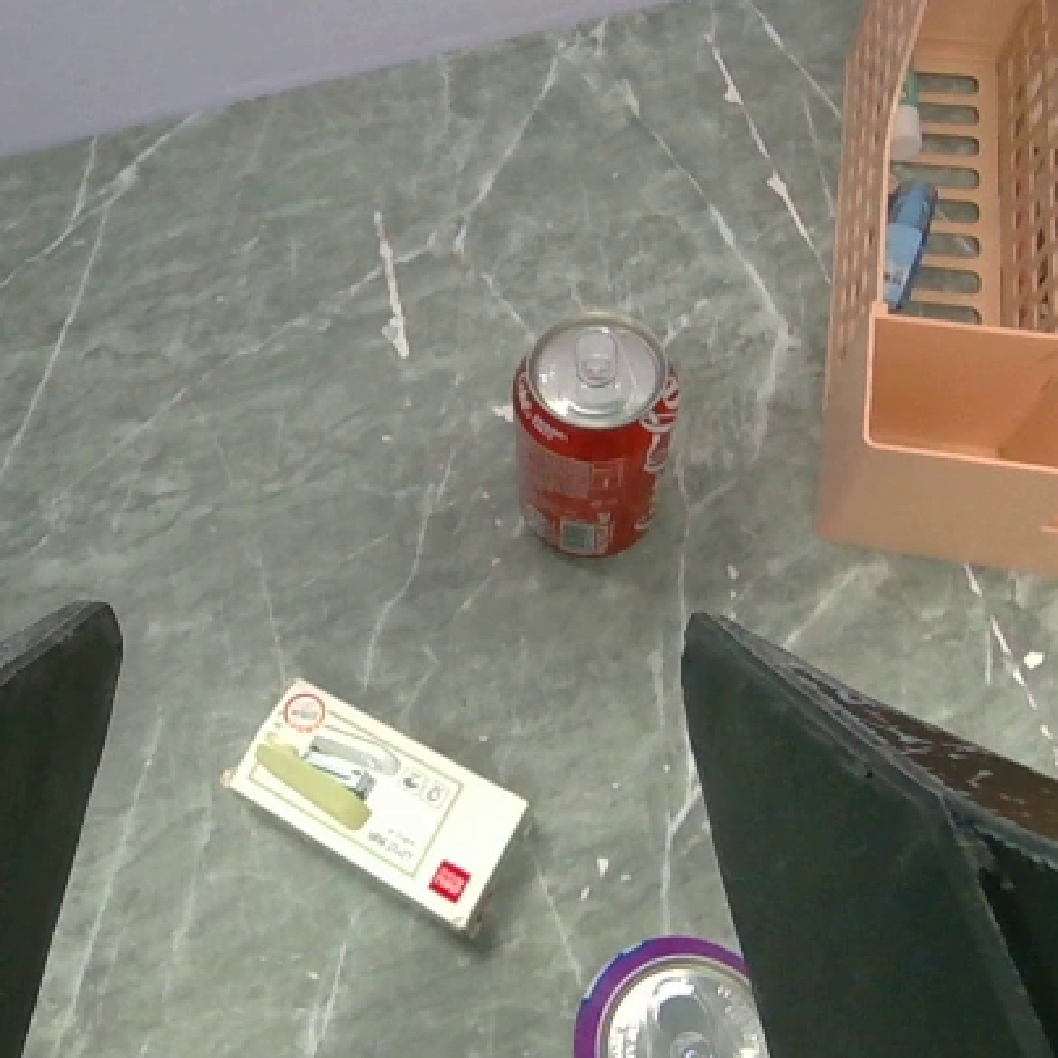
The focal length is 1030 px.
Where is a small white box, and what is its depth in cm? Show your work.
Position in the image: (346, 781)
Endpoints: (256, 737), (495, 867)
Size in pixels = √((495 − 256)² + (867 − 737)²) = 272 px
True size ≈ 10.9 cm
Distance from the camera = focal length × true size ÷ size in pixels = 1030 × 10.9 ÷ 272 = 41.3 cm
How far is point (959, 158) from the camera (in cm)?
55.1
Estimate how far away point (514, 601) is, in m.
0.476
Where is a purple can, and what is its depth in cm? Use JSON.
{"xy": [666, 1043], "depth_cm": 29.0}
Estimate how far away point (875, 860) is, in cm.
8.5
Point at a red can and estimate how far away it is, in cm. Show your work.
Position in the image: (598, 391)
Endpoints: (517, 434), (669, 434)
Size in pixels = 669 − 517 = 152 px
True size ≈ 5.8 cm
Distance from the camera = focal length × true size ÷ size in pixels = 1030 × 5.8 ÷ 152 = 39.3 cm
